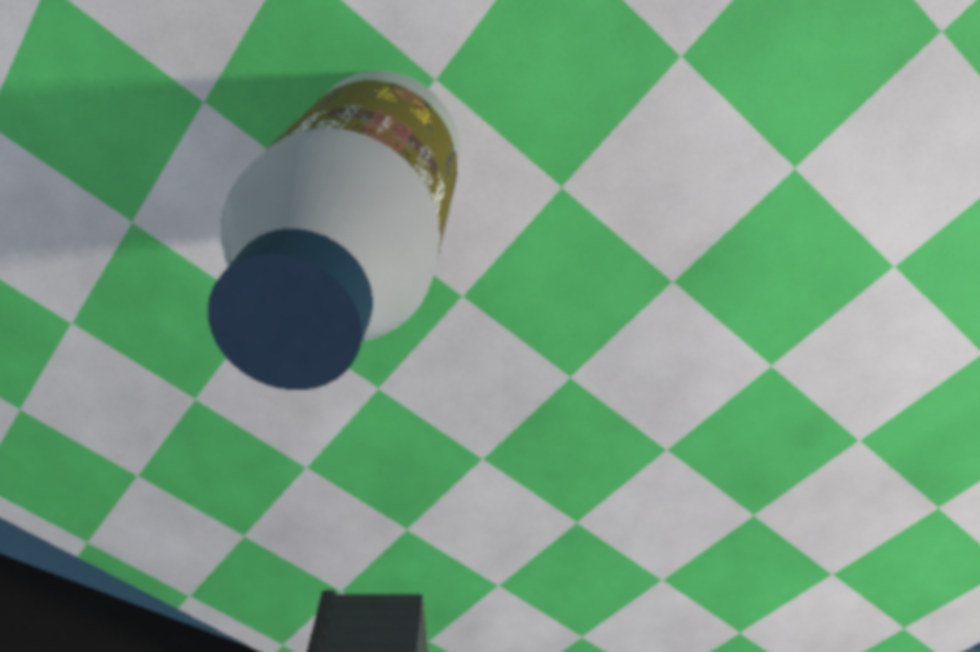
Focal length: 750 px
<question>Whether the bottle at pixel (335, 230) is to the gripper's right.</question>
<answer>Yes.</answer>
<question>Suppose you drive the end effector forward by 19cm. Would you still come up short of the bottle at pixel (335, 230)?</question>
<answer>No.</answer>
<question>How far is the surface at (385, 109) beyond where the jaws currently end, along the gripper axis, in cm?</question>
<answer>14.1cm.</answer>
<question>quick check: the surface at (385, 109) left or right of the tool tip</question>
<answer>Right.</answer>
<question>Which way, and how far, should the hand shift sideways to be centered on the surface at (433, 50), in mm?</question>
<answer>29mm right.</answer>
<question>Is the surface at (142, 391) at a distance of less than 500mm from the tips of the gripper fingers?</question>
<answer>Yes.</answer>
